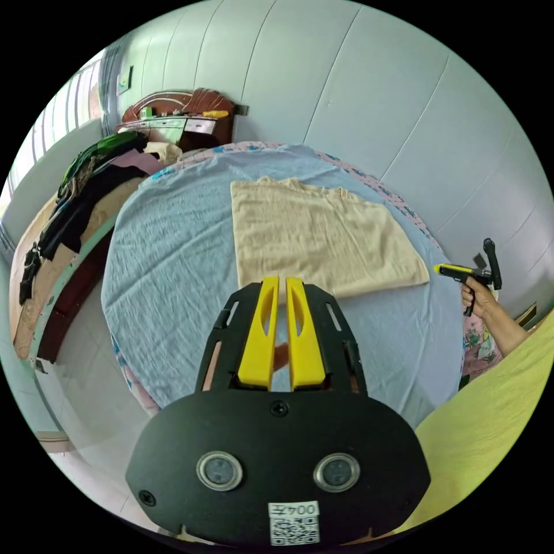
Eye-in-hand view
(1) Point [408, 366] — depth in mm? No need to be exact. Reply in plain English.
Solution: Somewhere near 281 mm.
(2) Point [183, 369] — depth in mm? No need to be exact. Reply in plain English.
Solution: Somewhere near 202 mm.
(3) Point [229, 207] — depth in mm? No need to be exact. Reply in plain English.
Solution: Somewhere near 381 mm.
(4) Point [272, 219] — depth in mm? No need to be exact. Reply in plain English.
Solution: Somewhere near 385 mm.
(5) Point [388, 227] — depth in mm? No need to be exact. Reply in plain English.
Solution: Somewhere near 526 mm.
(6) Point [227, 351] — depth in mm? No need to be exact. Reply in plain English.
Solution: Somewhere near 69 mm.
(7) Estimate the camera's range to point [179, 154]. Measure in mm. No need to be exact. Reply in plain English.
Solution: Point [179, 154] sits about 981 mm away.
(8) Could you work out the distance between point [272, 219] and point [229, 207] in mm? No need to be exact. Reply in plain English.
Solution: The distance is about 116 mm.
